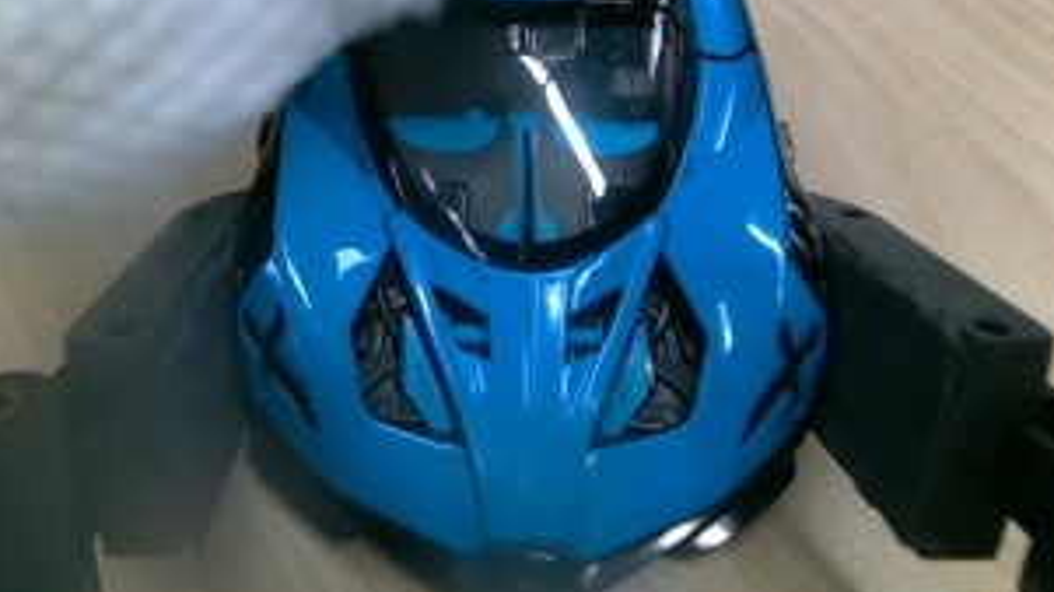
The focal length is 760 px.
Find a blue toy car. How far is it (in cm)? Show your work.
Pixel: (534, 334)
Edges: (240, 328), (793, 175)
Size in pixels = sqrt((793 - 240)^2 + (328 - 175)^2) = 574 px
Actual size ≈ 6.0 cm
Distance = focal length * actual size / size in pixels = 760 * 6.0 / 574 = 7.9 cm
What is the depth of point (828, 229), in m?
0.077
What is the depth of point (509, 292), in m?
0.076
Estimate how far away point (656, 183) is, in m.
0.081
